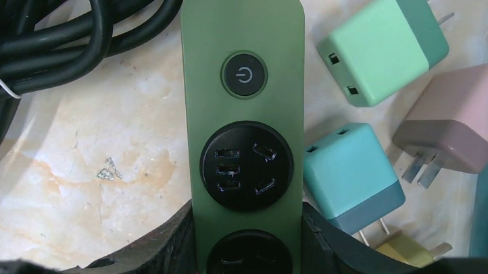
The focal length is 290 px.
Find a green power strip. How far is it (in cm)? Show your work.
Location: (242, 34)
Edges: (189, 161), (302, 161)
Size in pixels = 302 - 189 = 113 px
Real size ≈ 4.2 cm
Distance from the camera = focal length * real size / size in pixels = 290 * 4.2 / 113 = 10.8 cm
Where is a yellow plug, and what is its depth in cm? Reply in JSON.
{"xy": [403, 249], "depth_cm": 15.8}
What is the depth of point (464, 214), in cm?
17.9
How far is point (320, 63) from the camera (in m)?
0.15
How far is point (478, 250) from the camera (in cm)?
17.8
